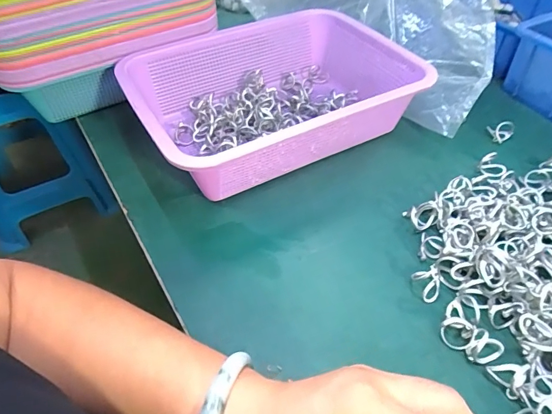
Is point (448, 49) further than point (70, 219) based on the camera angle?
No

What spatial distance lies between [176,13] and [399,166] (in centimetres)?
31.2

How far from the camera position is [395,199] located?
41.5 centimetres

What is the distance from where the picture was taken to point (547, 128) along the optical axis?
506 mm

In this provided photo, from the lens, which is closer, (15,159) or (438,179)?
(438,179)

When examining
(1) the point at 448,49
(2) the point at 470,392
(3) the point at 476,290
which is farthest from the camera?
(1) the point at 448,49

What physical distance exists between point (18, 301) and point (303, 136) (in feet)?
0.831

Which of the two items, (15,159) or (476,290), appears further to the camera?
(15,159)

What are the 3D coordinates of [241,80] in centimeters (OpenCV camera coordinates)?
(-4.5, -16.7, 53.2)

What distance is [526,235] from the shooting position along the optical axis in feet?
1.172

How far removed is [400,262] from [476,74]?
27.3 cm

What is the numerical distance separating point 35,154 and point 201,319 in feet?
4.744

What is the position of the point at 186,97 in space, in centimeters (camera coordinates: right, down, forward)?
(-11.1, -13.7, 50.7)

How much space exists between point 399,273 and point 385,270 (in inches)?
0.49

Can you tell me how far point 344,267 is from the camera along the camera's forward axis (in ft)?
1.193

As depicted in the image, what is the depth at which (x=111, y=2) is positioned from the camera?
425mm

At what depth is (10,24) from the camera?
0.383 metres

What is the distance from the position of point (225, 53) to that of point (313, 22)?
0.129 metres

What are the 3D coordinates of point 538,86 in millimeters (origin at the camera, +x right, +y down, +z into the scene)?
(331, -153, 512)

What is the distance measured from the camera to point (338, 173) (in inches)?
17.51

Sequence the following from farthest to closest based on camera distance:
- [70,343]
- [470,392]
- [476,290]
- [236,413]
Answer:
[476,290] > [470,392] > [70,343] > [236,413]

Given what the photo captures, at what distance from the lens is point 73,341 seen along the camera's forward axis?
247mm

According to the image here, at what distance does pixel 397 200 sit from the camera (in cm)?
41.3
